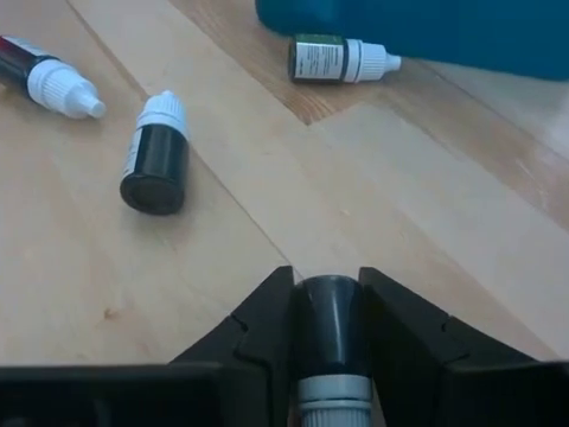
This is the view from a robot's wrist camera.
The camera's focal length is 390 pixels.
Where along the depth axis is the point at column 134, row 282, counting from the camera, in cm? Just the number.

10.6

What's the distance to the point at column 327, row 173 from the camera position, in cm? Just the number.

13.6

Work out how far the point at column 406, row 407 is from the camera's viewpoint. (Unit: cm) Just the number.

7.2

